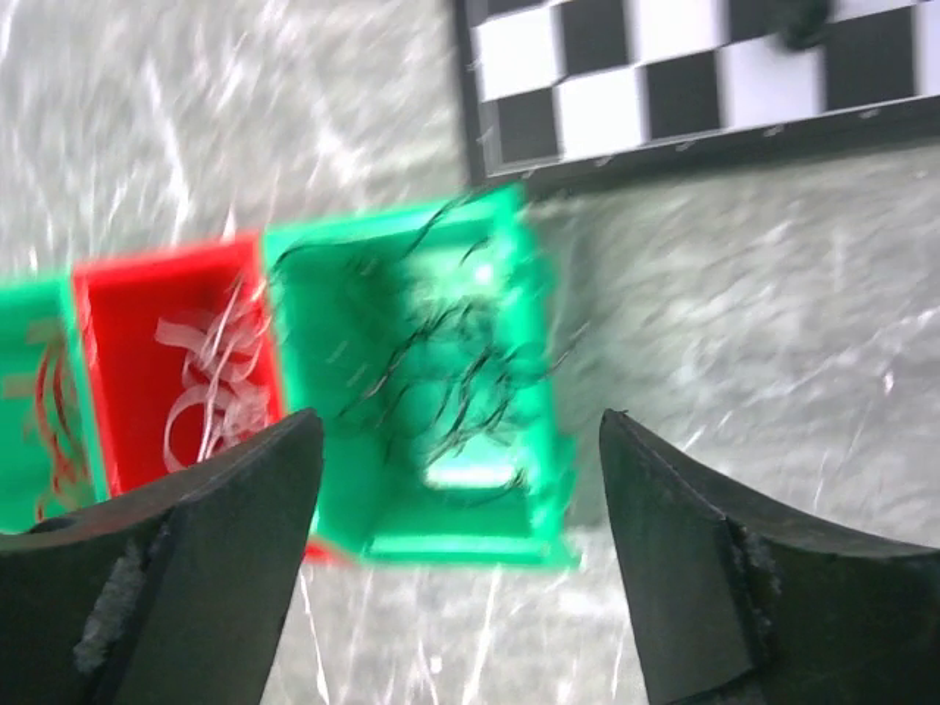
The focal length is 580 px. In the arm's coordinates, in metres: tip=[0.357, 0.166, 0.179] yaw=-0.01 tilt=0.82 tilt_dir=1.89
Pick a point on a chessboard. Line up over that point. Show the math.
Chessboard: pixel (582, 88)
Where the gripper would land: (541, 374)
Offset right in the image ~ 0.005 m
Offset up in the image ~ 0.126 m
Image right, in the arm's axes = (cos(yaw), sin(yaw)) = (cos(-0.01), sin(-0.01)) = (1.000, -0.010)
Image up, in the arm's axes = (-sin(yaw), cos(yaw)) = (0.010, 1.000)
Move = offset right * image right + offset up * image up = 0.005 * (1.000, -0.010) + 0.126 * (0.010, 1.000) = (0.006, 0.126) m
Target = tip + move = (0.357, 0.166) + (0.006, 0.126) = (0.363, 0.292) m
Length of the move = sqrt(0.006**2 + 0.126**2) = 0.126 m
Lined up to begin with (within 0.02 m)? 0.126 >= 0.02, so no
